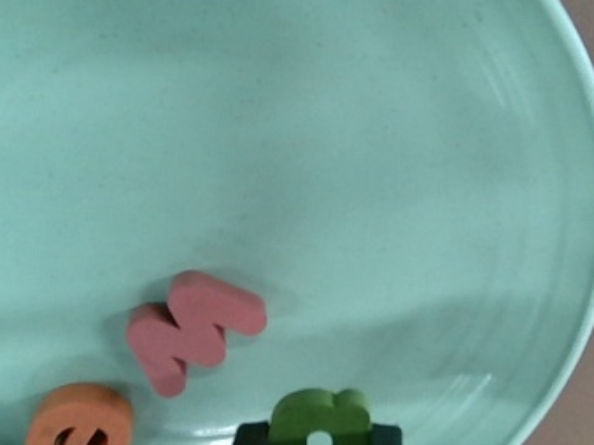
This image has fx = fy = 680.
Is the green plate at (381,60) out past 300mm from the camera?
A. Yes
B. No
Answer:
B
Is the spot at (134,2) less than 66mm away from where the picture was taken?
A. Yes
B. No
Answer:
B
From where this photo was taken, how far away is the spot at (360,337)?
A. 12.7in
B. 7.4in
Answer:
B
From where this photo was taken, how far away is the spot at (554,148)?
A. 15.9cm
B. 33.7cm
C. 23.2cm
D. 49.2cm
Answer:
A
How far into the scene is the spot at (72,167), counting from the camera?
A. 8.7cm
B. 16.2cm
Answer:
B
